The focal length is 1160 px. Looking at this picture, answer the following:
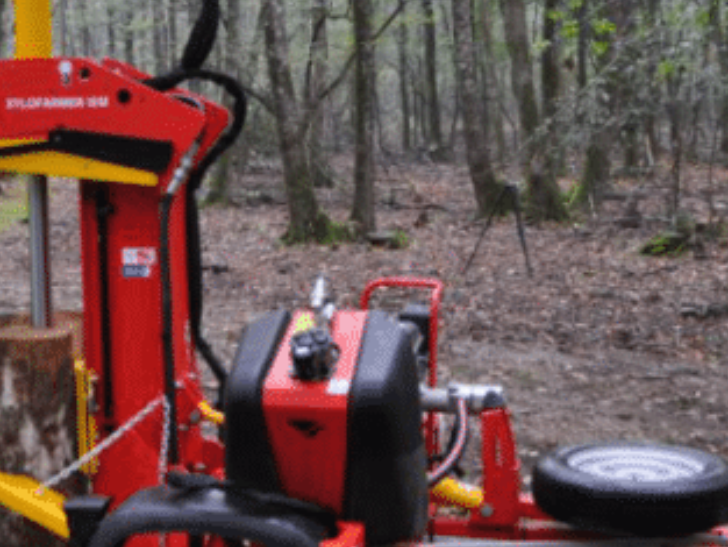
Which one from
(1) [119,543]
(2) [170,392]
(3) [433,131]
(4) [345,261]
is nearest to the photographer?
(1) [119,543]

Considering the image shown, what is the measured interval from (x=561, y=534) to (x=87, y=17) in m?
37.1

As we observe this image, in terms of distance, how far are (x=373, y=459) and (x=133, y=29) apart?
30.8 metres

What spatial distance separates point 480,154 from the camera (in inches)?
736

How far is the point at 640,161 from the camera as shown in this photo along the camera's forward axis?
93.9 feet

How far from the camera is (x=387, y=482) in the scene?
3.73 m

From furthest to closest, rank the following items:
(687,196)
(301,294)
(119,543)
(687,196), (301,294), (119,543)

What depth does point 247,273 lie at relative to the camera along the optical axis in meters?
14.5

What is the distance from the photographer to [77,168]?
12.7 feet

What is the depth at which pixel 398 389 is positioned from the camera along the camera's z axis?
12.2 feet

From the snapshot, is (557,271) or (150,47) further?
(150,47)

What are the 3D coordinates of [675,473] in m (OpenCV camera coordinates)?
(1.02, 0.66, 4.06)

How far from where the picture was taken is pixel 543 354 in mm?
9868

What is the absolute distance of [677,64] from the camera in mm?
9883

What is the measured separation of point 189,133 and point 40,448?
1307mm

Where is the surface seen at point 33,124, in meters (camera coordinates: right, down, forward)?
(-1.12, -0.50, 3.84)

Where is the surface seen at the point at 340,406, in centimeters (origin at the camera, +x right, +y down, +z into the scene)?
(-8, 41, 366)

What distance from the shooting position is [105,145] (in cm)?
389

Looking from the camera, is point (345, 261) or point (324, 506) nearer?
point (324, 506)

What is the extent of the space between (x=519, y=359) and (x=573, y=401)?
4.16 feet

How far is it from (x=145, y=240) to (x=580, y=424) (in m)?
4.49

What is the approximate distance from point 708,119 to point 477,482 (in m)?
37.0

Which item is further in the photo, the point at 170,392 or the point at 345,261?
the point at 345,261
